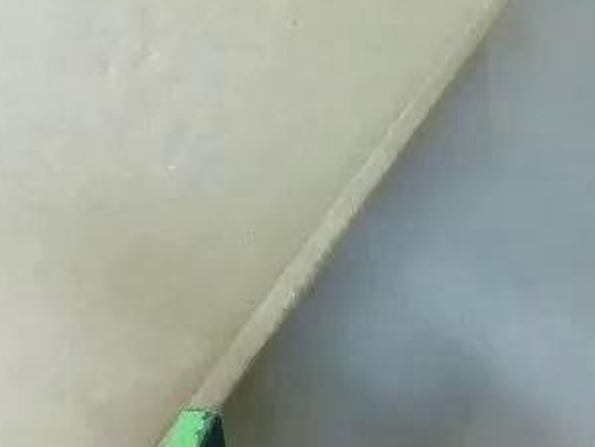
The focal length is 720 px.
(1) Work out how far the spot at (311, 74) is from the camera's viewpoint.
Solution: 0.151 m or so.
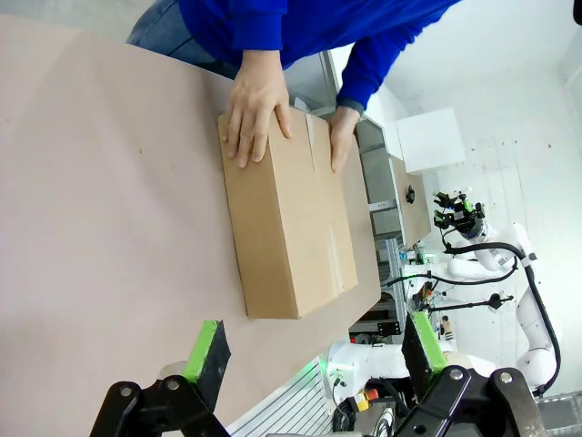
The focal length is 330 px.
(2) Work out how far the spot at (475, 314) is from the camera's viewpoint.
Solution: 3.147 m or so.
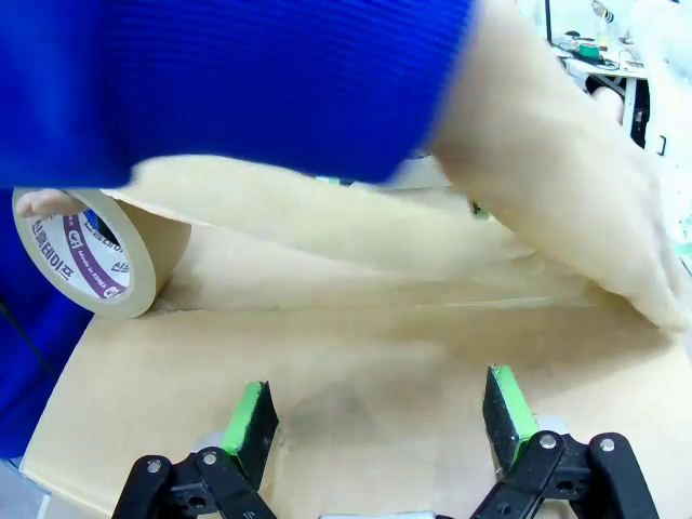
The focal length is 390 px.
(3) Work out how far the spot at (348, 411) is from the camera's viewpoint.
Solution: 0.265 m or so.
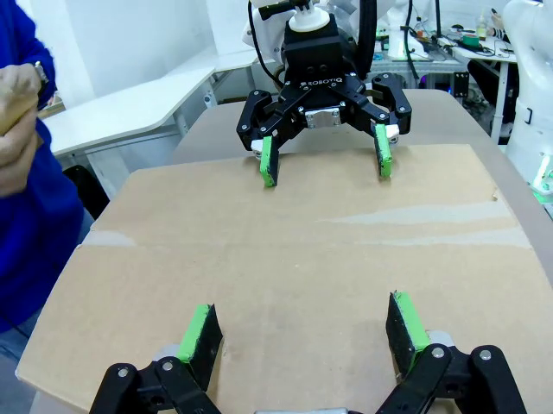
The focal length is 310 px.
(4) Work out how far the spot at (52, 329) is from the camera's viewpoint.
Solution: 0.162 m or so.
